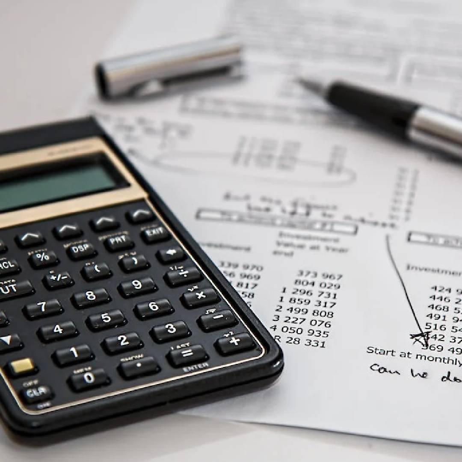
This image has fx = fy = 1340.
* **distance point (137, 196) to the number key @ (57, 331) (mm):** 72
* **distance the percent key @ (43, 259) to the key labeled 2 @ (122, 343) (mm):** 45
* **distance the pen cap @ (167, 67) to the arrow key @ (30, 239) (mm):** 149
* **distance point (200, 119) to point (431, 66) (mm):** 107
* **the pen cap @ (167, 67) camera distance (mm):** 551
